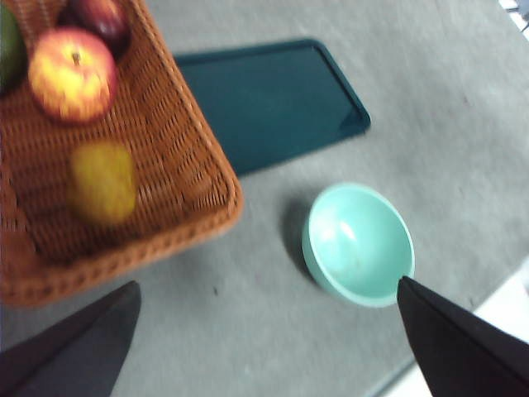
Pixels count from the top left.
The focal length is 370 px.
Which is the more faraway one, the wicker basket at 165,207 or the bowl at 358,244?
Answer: the bowl
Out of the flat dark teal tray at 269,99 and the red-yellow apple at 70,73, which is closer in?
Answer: the red-yellow apple
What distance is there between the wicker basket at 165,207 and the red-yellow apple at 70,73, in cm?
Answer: about 13.5 centimeters
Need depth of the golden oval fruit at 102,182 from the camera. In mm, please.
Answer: about 291 millimeters
